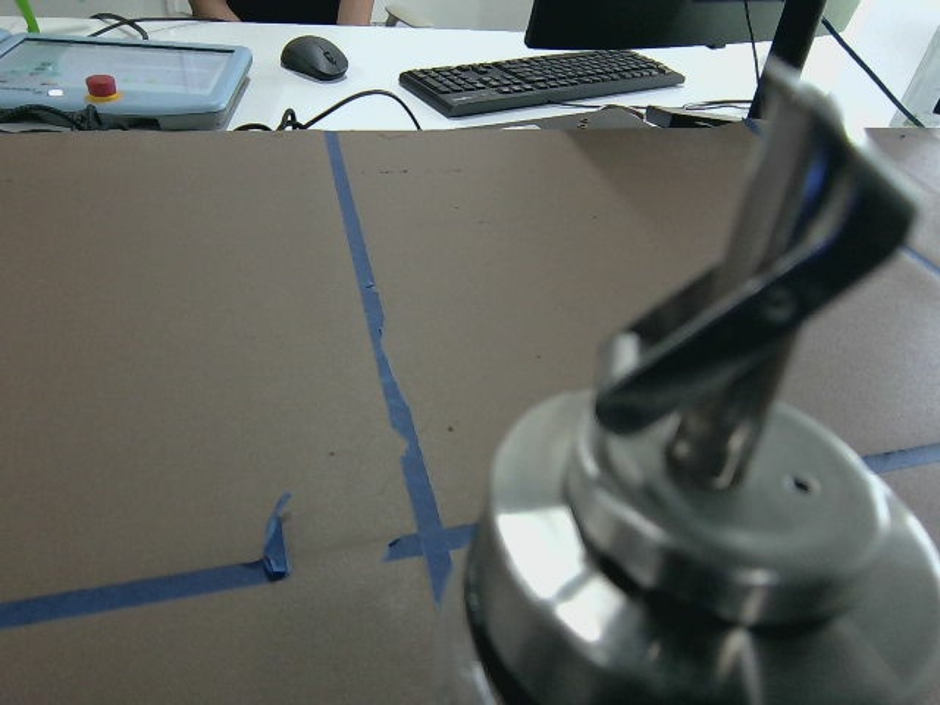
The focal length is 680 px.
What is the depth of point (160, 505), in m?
0.27
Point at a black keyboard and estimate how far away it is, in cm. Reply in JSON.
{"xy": [547, 77], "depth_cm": 98.6}
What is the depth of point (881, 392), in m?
0.37
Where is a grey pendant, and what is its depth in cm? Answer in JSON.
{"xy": [125, 74], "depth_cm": 80.4}
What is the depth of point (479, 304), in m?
0.39
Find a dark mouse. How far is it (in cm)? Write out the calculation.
Location: (316, 56)
Edge pixels: (286, 45), (345, 70)
Span in pixels = √((345 − 286)² + (70 − 45)²) = 64 px
Actual span ≈ 9.4 cm
Depth = focal length × actual span / span in pixels = 680 × 9.4 / 64 = 99.9 cm
